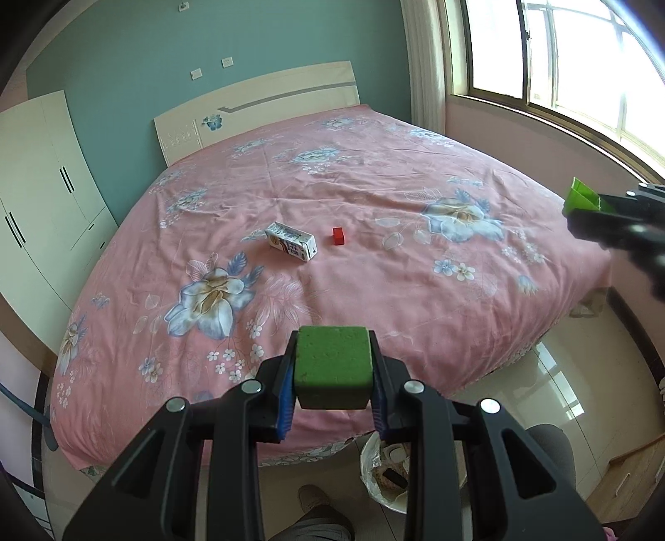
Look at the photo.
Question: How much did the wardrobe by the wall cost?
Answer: Can't tell from the photo.

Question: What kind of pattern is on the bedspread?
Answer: A floral pattern

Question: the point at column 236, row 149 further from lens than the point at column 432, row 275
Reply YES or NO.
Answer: YES

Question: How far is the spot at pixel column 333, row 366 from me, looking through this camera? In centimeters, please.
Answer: 9.1cm

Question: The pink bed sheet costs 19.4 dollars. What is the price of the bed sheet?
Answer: 19.4 dollars

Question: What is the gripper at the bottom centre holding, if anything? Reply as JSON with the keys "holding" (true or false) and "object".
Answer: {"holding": true, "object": "green block"}

